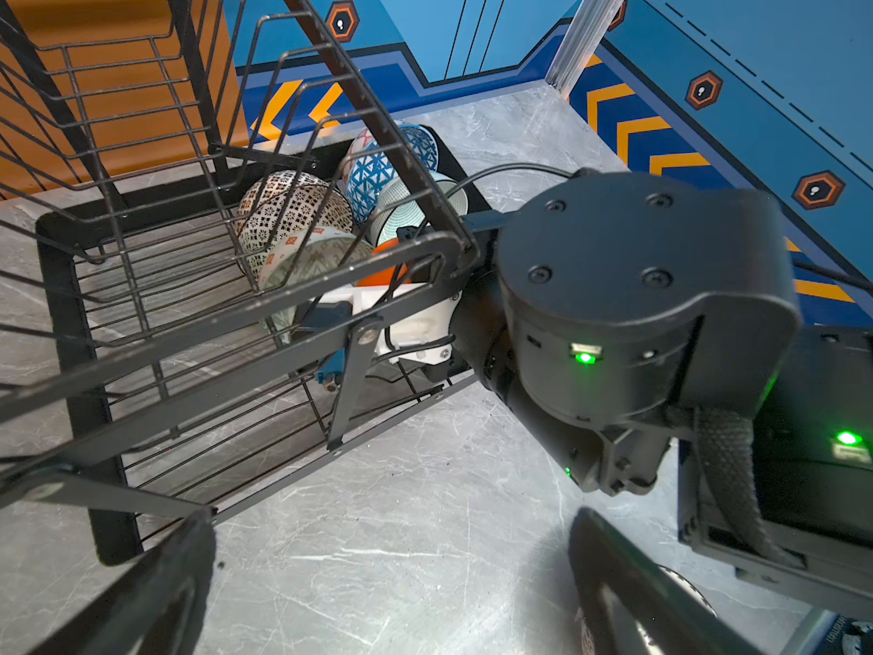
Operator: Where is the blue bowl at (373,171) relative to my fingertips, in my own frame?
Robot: 1.7 cm to the left, 4.8 cm up, 33.0 cm forward.
